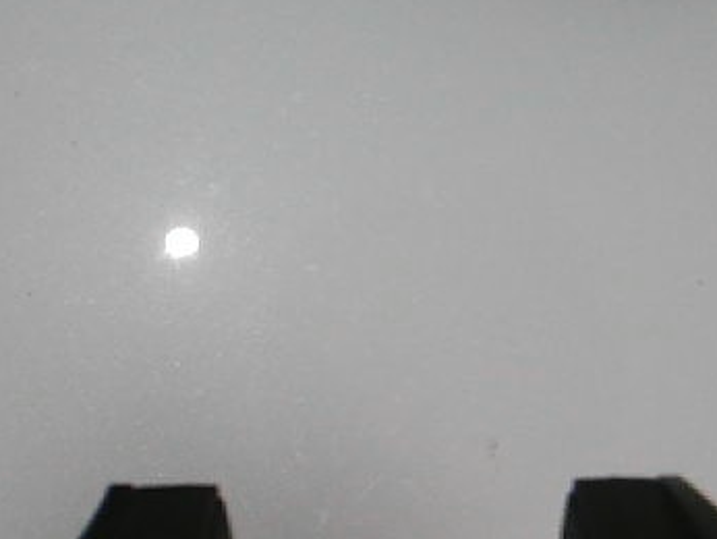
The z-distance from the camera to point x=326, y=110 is 41.3 centimeters.
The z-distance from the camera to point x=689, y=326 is 36.7 centimeters.
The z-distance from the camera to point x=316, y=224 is 38.4 centimeters.
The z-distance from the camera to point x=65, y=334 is 35.7 centimeters.
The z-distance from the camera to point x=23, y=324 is 35.8 centimeters.
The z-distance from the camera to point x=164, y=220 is 38.3 centimeters.
